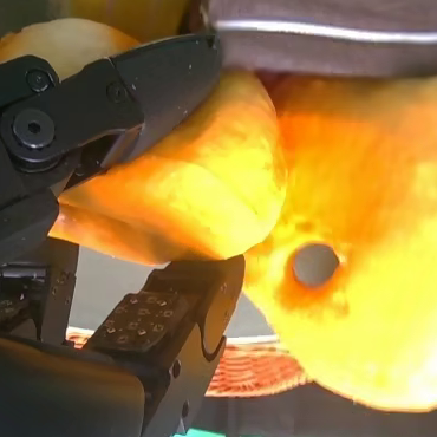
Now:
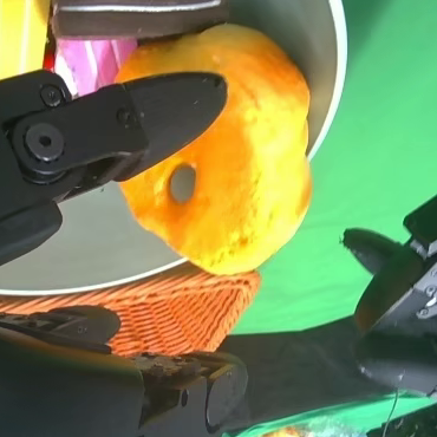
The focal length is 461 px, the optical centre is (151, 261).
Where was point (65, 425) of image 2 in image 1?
on the gripper
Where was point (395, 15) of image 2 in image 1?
out of view
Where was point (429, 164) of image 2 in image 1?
out of view
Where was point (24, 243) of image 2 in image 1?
on the gripper
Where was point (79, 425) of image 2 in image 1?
on the gripper
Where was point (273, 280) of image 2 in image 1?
hidden
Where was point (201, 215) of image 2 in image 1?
[336, 326]
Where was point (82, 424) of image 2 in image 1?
on the gripper
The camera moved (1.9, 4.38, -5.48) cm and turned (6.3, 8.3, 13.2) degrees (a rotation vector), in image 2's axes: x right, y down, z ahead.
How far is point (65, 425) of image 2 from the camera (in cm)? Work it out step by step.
Same point in image 1: it moves with the camera, so can't triangulate
Depth by eye: about 6.6 cm
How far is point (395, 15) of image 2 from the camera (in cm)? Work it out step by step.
Same point in image 1: out of view, so can't triangulate
Depth by eye: about 26.0 cm
